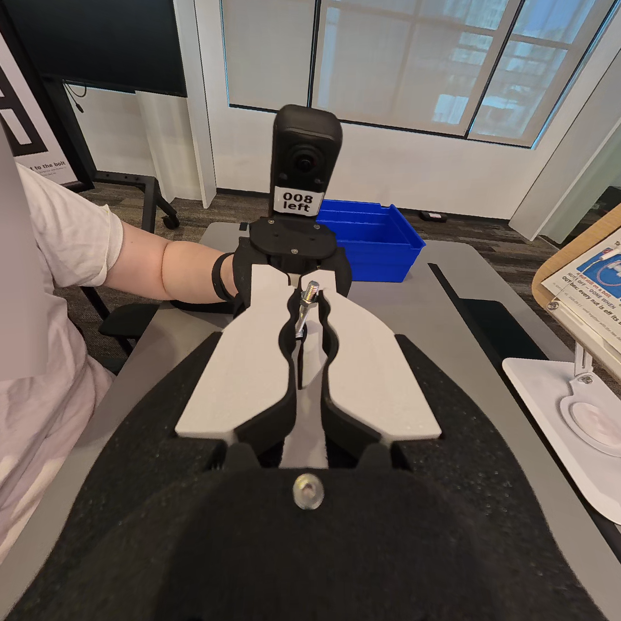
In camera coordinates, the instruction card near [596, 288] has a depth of 31.9 centimeters.
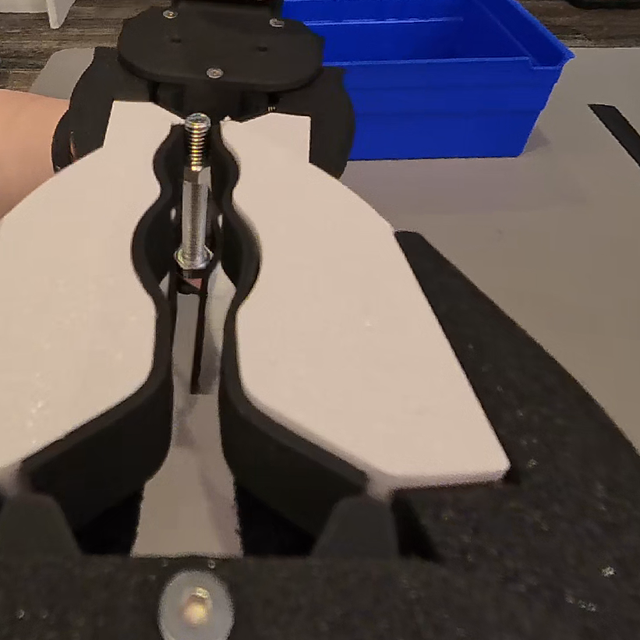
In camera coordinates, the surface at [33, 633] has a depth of 5.1 centimeters.
